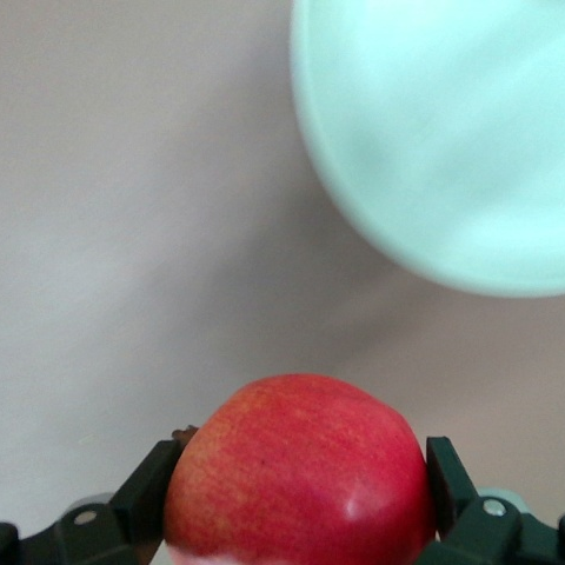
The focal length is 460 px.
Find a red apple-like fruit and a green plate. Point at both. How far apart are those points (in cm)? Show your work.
Red apple-like fruit: at (304, 473), depth ~ 11.4 cm
Green plate: at (513, 146), depth ~ 22.0 cm
Gap across the image ~ 14.9 cm
Depth gap = 22.0 - 11.4 = 10.6 cm
Total distance = sqrt(gap across the image**2 + depth gap**2) = sqrt(14.9**2 + 10.6**2) = 18.3 cm
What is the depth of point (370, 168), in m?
0.230
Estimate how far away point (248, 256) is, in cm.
26.7
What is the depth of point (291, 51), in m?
0.211
